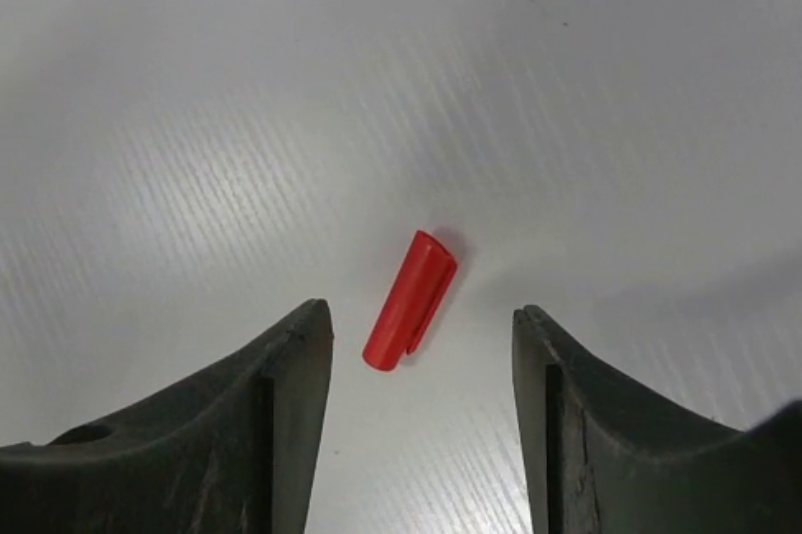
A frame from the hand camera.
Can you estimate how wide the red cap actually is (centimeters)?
1.4 centimetres

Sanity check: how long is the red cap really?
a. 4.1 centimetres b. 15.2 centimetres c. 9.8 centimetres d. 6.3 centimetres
a

